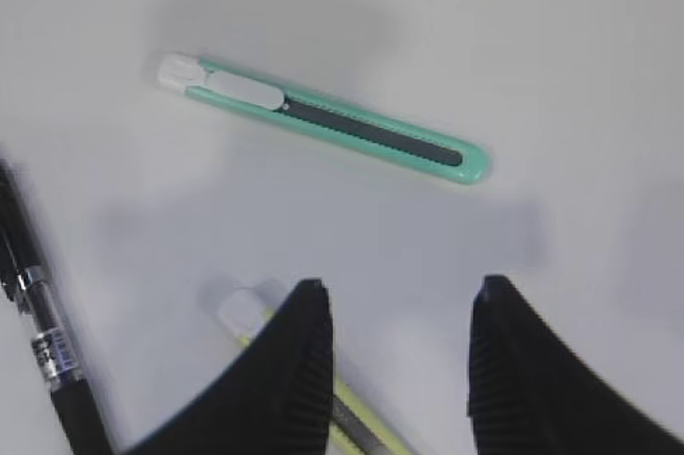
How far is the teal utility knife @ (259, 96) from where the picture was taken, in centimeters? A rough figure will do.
26 cm
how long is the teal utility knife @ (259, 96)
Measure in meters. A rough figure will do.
0.13 m
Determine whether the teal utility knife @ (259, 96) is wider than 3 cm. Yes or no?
no
